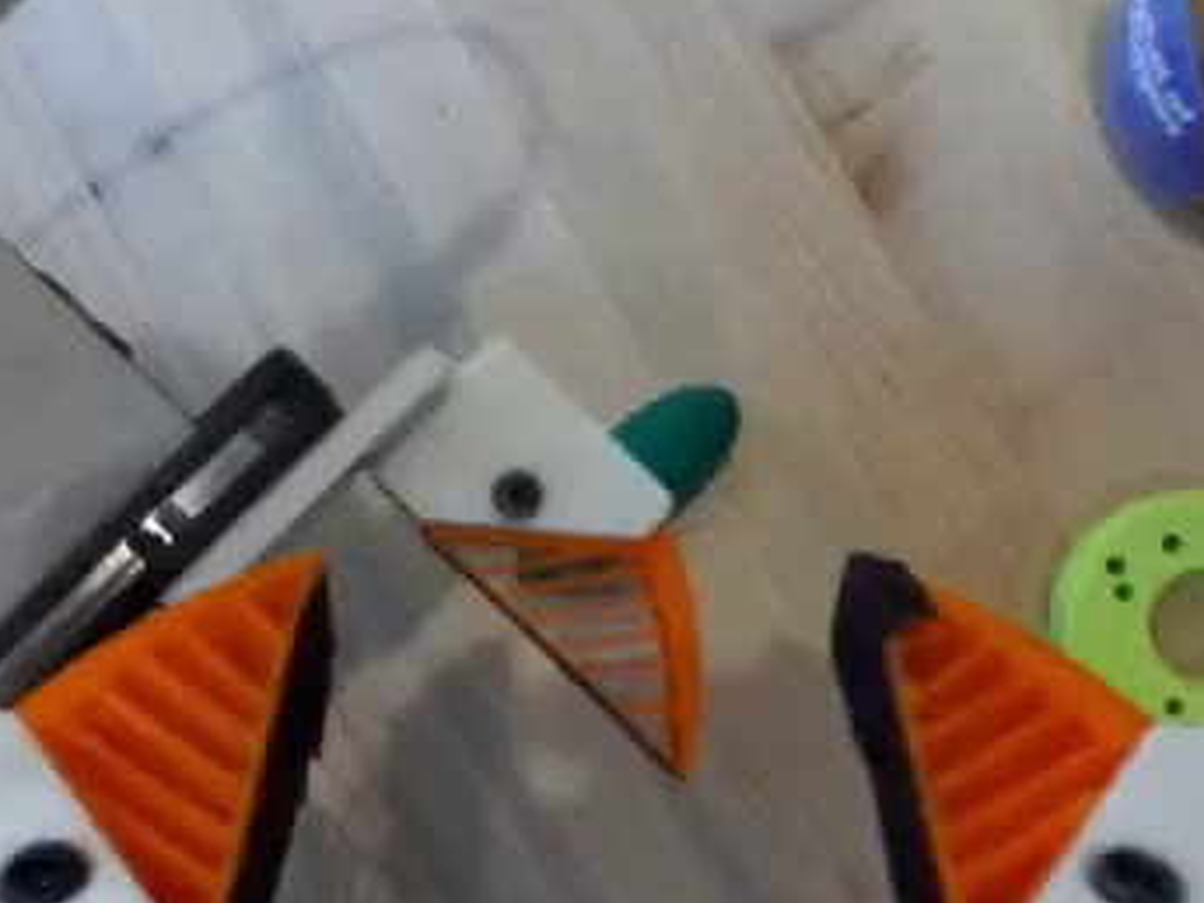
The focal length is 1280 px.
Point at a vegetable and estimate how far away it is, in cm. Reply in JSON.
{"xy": [684, 439], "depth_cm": 40.7}
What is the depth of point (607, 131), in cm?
44.1
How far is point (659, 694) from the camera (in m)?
0.28
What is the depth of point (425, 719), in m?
0.43
